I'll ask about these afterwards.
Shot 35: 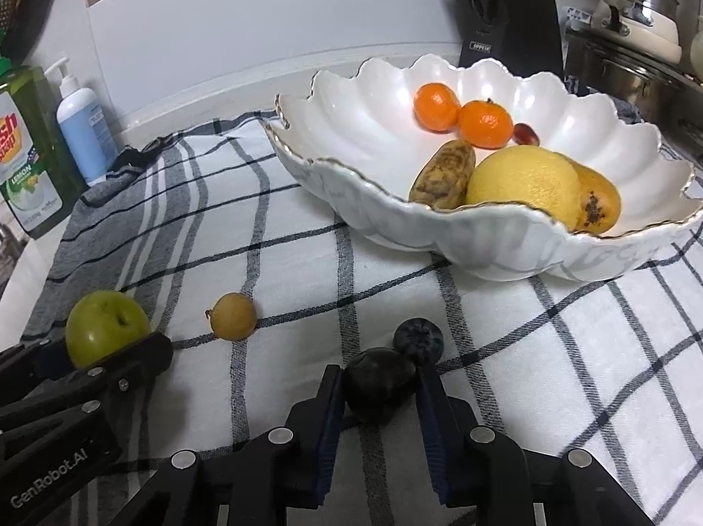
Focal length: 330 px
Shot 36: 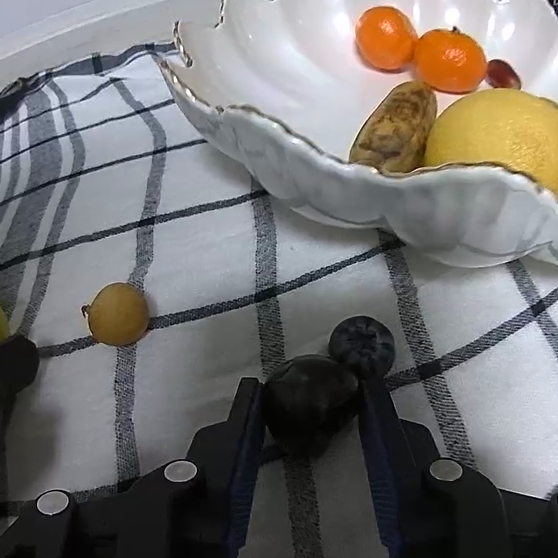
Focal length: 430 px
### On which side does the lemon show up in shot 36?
right

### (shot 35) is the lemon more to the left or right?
right

